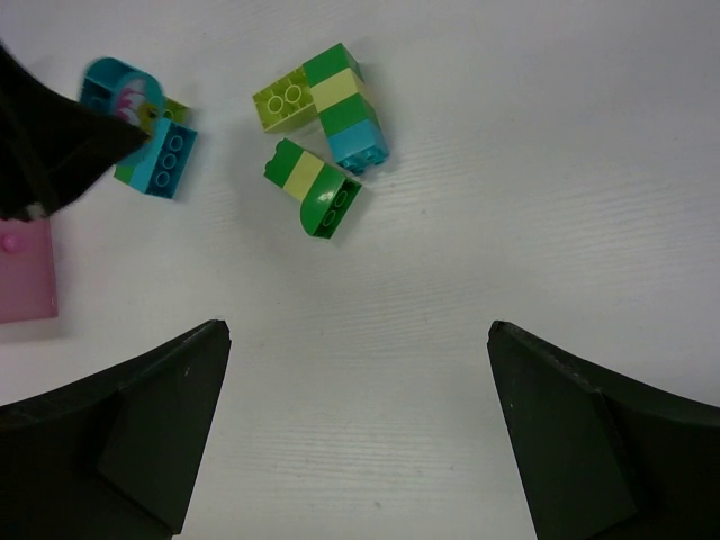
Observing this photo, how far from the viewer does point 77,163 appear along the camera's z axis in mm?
245

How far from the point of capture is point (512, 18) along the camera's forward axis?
0.941ft

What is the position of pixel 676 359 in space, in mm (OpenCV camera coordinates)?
(186, 53, 254)

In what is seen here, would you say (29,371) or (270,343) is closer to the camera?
(270,343)

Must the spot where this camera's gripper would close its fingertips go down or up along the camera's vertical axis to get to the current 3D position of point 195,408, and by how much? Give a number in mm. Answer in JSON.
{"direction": "down", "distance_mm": 18}

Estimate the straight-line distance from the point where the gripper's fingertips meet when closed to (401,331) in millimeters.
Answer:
167

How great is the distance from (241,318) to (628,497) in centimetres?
31.9

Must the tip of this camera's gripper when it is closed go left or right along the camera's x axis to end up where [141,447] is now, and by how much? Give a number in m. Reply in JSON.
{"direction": "left", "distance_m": 0.046}

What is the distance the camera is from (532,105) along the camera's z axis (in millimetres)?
282

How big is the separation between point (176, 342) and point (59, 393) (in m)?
0.037

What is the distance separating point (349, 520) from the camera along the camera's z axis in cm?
32.5

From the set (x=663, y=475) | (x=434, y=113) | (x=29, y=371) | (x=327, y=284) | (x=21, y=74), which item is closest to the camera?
(x=663, y=475)

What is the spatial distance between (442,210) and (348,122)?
0.087 m

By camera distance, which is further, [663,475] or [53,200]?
[53,200]

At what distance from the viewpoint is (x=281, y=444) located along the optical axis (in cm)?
34.5

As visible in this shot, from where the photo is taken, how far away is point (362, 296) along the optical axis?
12.67 inches

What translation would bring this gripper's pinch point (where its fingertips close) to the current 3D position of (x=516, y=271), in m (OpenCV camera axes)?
(0.103, -0.019, 0.136)

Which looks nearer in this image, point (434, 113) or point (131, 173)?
point (434, 113)

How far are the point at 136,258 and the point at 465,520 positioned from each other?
0.341 m

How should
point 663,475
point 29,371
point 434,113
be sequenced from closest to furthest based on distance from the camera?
1. point 663,475
2. point 434,113
3. point 29,371

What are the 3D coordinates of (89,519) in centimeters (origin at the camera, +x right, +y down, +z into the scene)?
(-4.7, 4.4, 7.7)

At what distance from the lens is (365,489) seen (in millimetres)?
321

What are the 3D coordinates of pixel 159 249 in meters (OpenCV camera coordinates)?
(-0.174, -0.017, 0.389)

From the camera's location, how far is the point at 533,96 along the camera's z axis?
0.282 m

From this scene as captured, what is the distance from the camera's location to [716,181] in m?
0.248

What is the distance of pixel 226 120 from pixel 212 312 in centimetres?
15.9

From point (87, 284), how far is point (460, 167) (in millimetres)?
359
